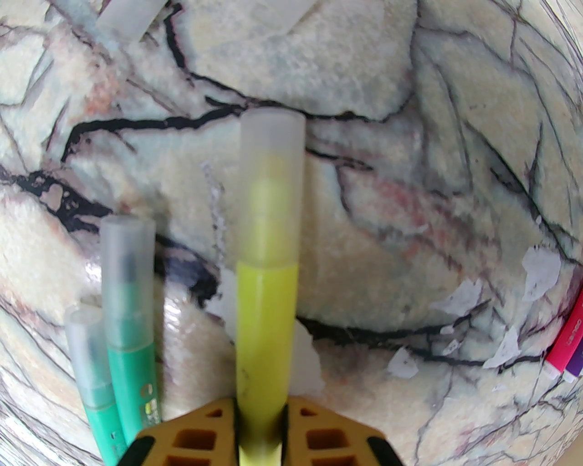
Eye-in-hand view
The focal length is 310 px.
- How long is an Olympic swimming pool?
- 50 metres
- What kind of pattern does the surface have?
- Marble-like with dark veins
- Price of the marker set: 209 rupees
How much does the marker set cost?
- The marker set costs 209 rupees.
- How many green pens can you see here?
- There are two green pens.
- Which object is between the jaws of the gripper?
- The yellow pen is between the gripper's jaws.
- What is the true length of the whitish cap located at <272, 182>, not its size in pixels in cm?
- Around 3.8 cm, longest side.
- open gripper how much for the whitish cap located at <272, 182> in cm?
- Probably around 1.5 cm.
